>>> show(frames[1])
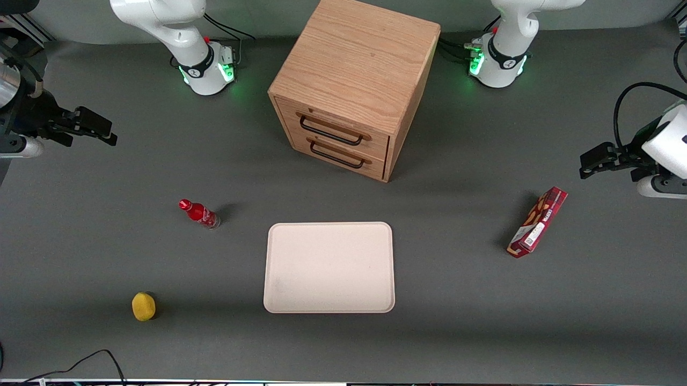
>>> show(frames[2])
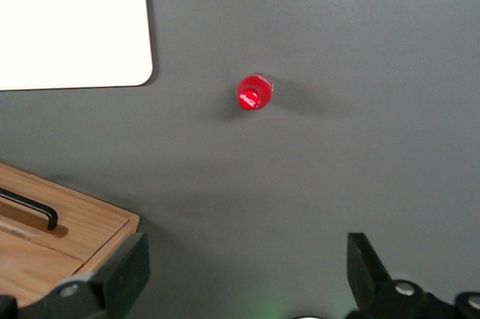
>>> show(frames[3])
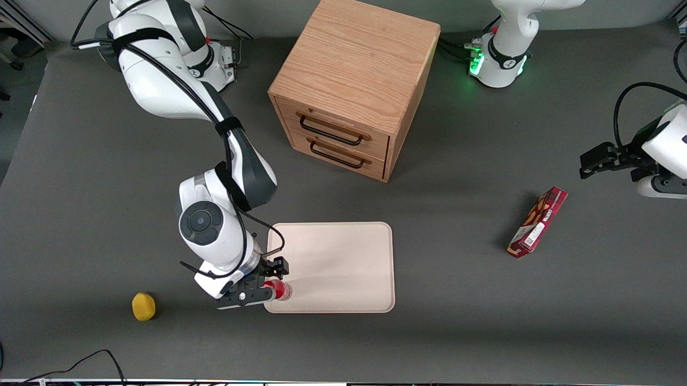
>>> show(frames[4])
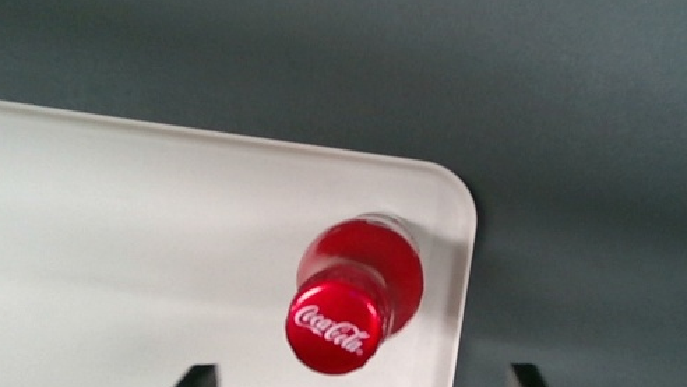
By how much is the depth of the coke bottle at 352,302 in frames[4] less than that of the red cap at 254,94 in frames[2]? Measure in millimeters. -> 278 millimeters.
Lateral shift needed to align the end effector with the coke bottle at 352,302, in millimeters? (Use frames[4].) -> Left by 3 millimeters.
